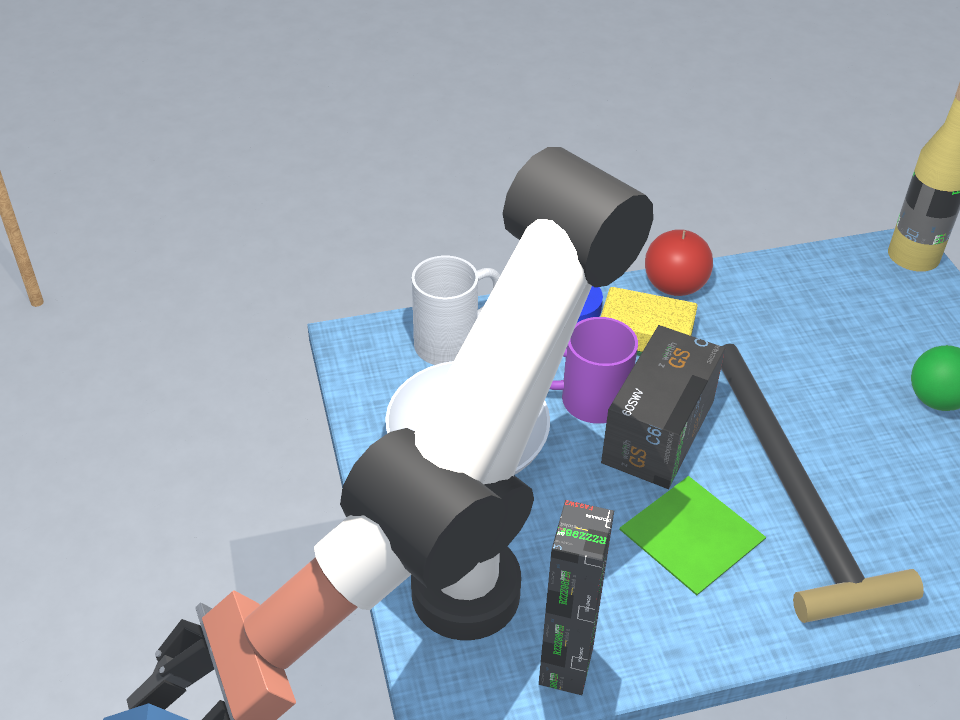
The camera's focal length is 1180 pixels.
<question>How far from the box at <662, 406> is the ball at <938, 378>? In centimeters, please. Just the number.</question>
<answer>29.4</answer>
<question>How far from the mug at <445, 314> is the point at <186, 255>? In centimeters, please. Just the number.</question>
<answer>173.1</answer>
<question>How far from the tile at <692, 534> is the point at <93, 508>? In centimeters, please. Just the number.</question>
<answer>149.4</answer>
<question>How far from the point at <500, 198> is the point at <747, 83>? In centimeters, please. Just the number.</question>
<answer>89.5</answer>
